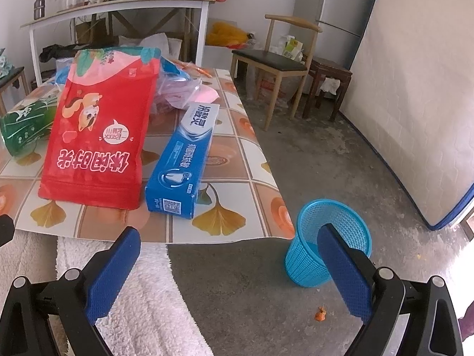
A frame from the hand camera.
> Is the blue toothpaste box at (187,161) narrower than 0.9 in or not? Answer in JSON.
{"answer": false}
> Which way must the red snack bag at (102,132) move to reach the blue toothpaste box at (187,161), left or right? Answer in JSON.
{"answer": "right"}
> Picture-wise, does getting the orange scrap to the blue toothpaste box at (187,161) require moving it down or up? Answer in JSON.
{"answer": "up"}
